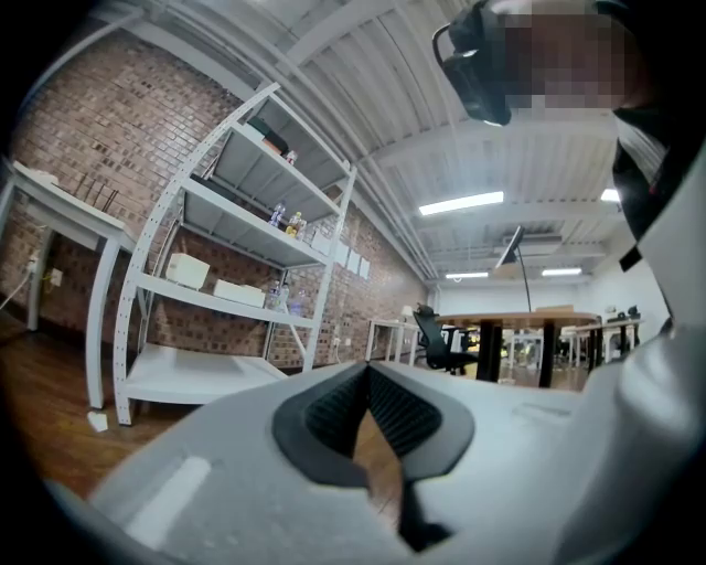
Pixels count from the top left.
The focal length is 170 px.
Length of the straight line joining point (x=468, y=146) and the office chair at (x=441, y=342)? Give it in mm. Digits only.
2333
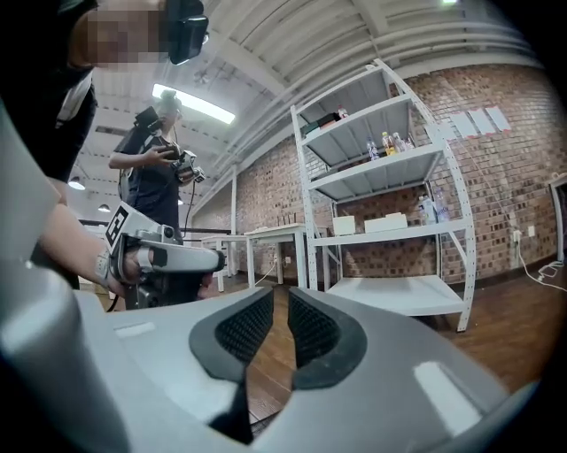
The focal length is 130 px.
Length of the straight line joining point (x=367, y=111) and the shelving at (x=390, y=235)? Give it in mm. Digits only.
788
